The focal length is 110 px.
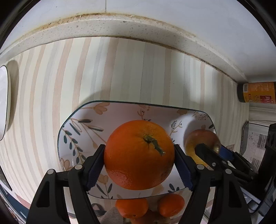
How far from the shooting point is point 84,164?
2.90 inches

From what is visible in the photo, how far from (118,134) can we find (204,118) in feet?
0.50

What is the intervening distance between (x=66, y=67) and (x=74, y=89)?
4.1 centimetres

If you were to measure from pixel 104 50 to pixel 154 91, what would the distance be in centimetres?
10.3

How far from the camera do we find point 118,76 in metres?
0.14

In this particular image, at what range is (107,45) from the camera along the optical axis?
0.14 metres

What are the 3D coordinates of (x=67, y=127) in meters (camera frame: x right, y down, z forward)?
(-0.091, 0.014, 0.114)

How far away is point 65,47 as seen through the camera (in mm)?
118

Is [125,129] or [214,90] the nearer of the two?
[125,129]

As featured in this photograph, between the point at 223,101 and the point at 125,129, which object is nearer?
the point at 125,129

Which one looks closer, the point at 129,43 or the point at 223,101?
the point at 129,43

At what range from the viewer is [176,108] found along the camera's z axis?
0.462 feet

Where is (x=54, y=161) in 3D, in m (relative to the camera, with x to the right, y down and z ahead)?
(-0.151, 0.080, 0.134)

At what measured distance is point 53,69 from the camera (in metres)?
0.12

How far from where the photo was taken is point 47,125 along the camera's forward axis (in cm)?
12.7

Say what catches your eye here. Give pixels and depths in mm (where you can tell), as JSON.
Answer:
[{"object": "striped bench", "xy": [120, 69], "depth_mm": 145}, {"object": "flowery plate", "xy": [82, 124], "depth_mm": 127}, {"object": "white dish", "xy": [4, 105]}]

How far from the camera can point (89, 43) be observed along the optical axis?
0.13 m

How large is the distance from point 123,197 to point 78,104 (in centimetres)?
16.8
